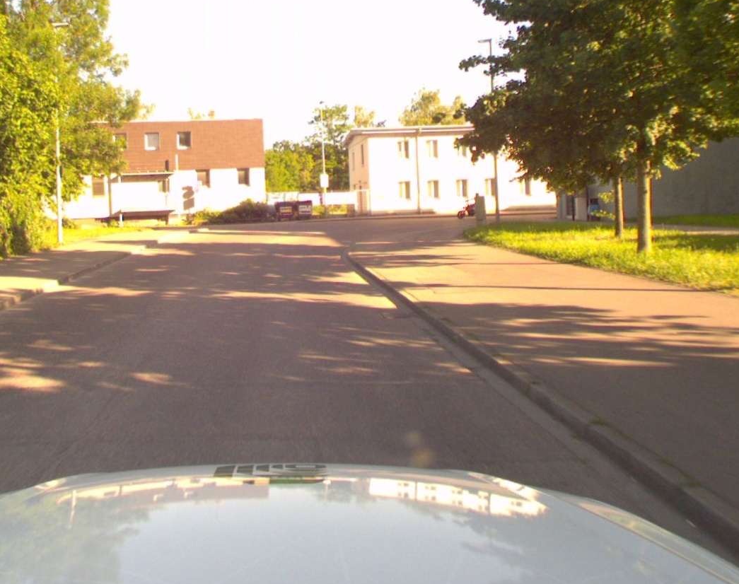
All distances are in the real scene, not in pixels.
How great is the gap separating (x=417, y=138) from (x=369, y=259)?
37716 millimetres

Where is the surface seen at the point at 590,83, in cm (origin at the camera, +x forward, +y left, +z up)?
(1200, -363, 352)

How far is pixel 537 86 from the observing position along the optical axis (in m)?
11.7

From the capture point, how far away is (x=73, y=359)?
267 inches

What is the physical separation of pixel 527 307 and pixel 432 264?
229 inches

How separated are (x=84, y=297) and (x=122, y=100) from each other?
20.4 meters

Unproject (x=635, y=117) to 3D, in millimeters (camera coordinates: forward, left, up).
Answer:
(12073, -4337, 2952)

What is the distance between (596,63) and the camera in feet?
42.0

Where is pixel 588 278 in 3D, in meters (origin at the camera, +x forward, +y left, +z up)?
(11.59, -3.32, 0.27)

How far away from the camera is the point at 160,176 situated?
4758 cm

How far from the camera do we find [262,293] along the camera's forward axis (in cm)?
1139

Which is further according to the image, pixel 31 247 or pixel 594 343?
pixel 31 247

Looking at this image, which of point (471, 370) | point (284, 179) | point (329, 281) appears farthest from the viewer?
point (284, 179)

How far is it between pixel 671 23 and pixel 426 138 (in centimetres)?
4365

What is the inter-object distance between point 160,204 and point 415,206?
19.1 metres

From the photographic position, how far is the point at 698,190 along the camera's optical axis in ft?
93.4

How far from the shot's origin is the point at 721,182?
28567mm

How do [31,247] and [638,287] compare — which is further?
[31,247]

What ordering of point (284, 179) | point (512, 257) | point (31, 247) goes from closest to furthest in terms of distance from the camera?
point (512, 257), point (31, 247), point (284, 179)

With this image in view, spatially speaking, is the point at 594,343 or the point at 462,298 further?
the point at 462,298

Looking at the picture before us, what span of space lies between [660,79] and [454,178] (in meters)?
42.0

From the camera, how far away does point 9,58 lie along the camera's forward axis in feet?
55.3

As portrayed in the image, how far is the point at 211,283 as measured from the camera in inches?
495
